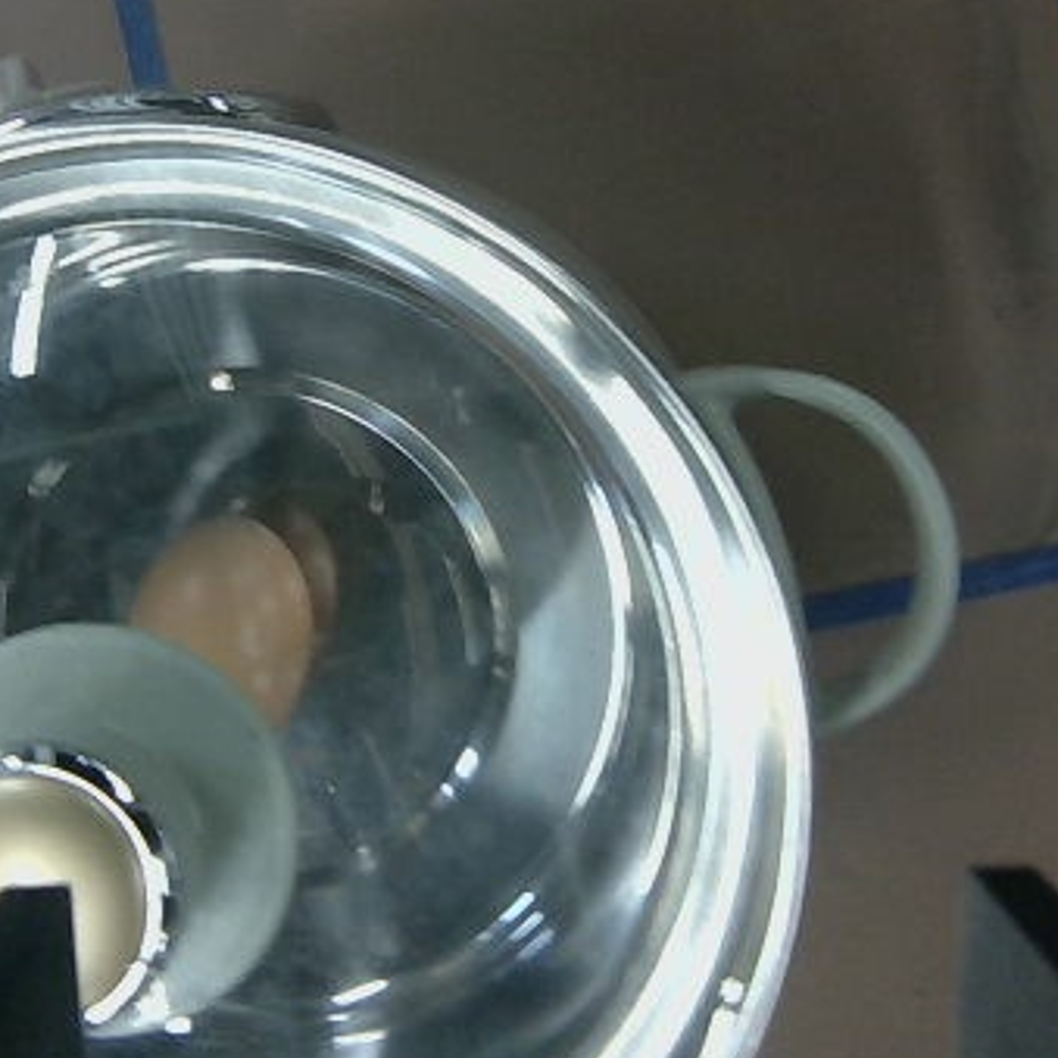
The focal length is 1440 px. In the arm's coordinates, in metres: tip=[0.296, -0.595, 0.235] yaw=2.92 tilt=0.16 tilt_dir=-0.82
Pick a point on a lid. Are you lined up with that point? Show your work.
Lid: pixel (163, 376)
Where the gripper would land: (554, 619)
Error right in the picture ≈ -0.090 m
Error up in the picture ≈ 0.060 m
Picture right, in the arm's axes = (cos(yaw), sin(yaw)) = (cos(2.92), sin(2.92)) = (-0.976, 0.220)
Picture up, in the arm's axes = (-sin(yaw), cos(yaw)) = (-0.220, -0.976)
Move = error right × picture right + error up × picture up = -0.090 × (-0.976, 0.220) + 0.060 × (-0.220, -0.976) = (0.075, -0.078) m
New position = tip + move = (0.296, -0.595) + (0.075, -0.078) = (0.371, -0.673) m
Length of the move = √(0.075² + (-0.078)²) = 0.108 m
Lined up (within 0.02 m)? 0.108 ≥ 0.02, so no
